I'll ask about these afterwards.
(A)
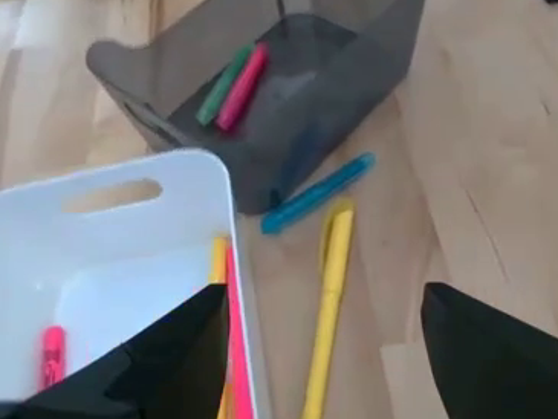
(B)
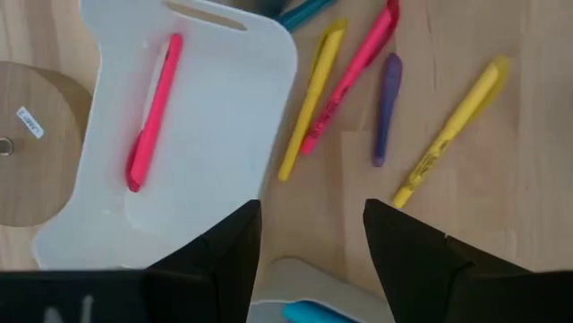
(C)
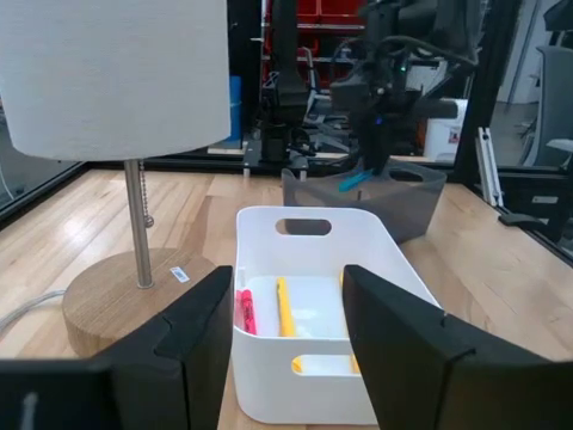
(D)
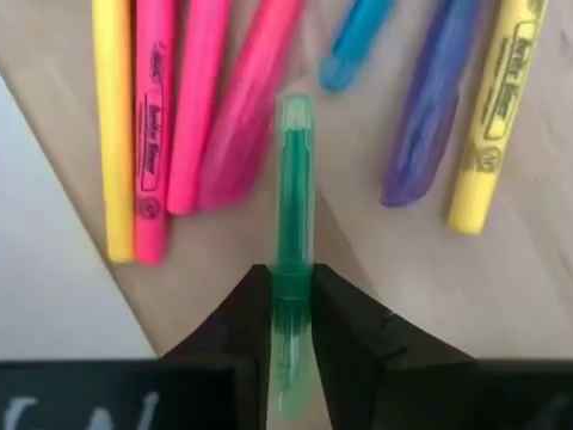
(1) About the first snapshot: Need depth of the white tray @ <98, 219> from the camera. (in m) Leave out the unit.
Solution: 0.286
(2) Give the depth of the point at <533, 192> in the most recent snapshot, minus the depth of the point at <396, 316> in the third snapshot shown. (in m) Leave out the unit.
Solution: 0.037
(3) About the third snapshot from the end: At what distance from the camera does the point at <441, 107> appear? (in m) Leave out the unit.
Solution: 0.232
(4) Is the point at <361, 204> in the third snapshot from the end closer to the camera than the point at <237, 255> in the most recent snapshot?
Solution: no
